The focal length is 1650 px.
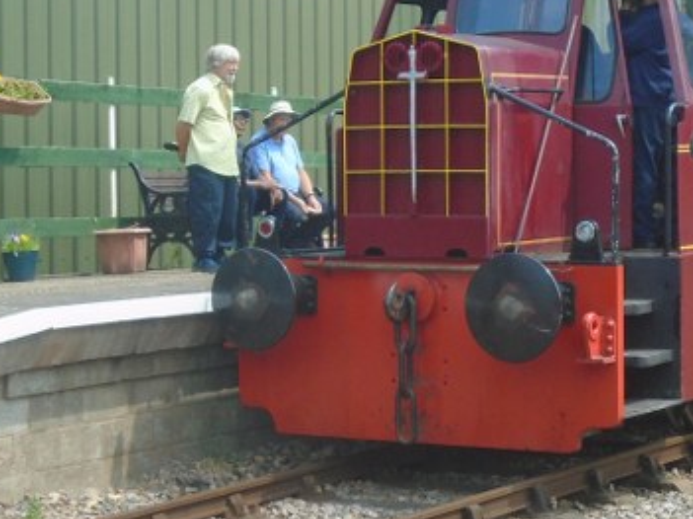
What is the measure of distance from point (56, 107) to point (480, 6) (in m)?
4.23

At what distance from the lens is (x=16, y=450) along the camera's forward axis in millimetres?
8693

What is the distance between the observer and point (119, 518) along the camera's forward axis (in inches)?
312

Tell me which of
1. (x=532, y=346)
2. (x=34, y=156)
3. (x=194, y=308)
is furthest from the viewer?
(x=34, y=156)

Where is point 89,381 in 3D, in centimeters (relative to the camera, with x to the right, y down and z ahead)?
(-137, 65, 909)

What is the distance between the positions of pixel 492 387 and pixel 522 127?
4.59 ft

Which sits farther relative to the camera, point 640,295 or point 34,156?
point 34,156

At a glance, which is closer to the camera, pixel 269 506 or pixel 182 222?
pixel 269 506

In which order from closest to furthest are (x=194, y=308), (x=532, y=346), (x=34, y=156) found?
(x=532, y=346) → (x=194, y=308) → (x=34, y=156)

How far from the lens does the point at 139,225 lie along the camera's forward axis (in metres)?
13.1

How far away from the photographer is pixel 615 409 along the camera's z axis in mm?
8272

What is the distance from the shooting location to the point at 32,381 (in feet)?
28.7

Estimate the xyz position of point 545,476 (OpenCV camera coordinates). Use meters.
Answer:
(1.05, 1.14, 8.67)

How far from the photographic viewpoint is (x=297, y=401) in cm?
924

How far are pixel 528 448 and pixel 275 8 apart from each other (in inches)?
277

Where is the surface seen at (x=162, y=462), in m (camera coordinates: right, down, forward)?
(-1.03, 1.15, 9.54)

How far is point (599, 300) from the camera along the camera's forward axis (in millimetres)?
8258

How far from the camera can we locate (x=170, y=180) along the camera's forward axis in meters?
13.0

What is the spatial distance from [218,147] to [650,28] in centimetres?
305

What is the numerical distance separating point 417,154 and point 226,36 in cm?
560

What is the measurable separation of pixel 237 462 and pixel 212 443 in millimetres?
195

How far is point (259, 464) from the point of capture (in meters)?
9.80

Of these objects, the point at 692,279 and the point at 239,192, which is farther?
the point at 239,192
